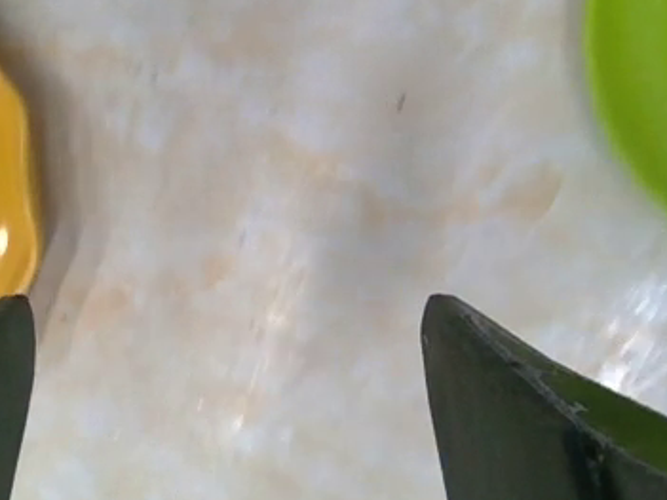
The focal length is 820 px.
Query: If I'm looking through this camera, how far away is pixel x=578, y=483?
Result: Roughly 0.087 m
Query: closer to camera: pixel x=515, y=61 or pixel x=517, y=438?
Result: Pixel x=517, y=438
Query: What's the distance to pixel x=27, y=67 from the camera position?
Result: Roughly 0.298 m
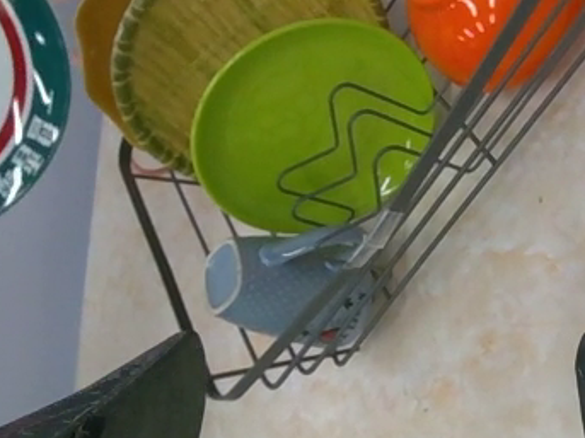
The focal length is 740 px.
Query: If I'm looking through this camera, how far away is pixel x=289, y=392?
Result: Roughly 0.556 m
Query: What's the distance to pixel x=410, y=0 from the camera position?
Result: Roughly 0.408 m
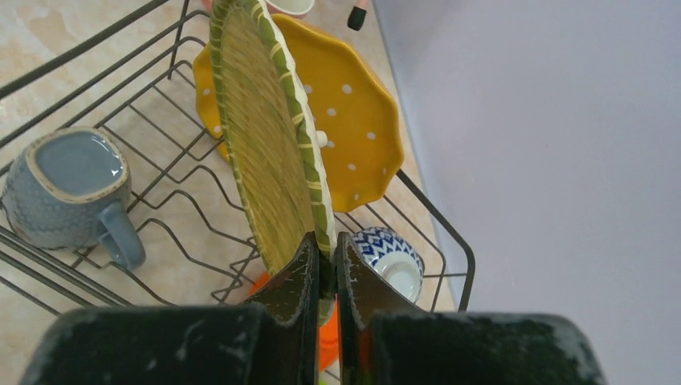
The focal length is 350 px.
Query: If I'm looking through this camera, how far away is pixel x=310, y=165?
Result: Roughly 0.115 m
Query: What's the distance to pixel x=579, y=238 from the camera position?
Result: Roughly 0.442 m
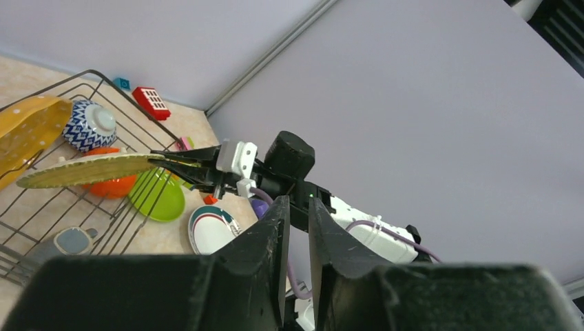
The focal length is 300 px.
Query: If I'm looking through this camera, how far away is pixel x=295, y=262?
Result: Roughly 1.015 m
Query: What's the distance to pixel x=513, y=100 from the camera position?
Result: Roughly 0.752 m
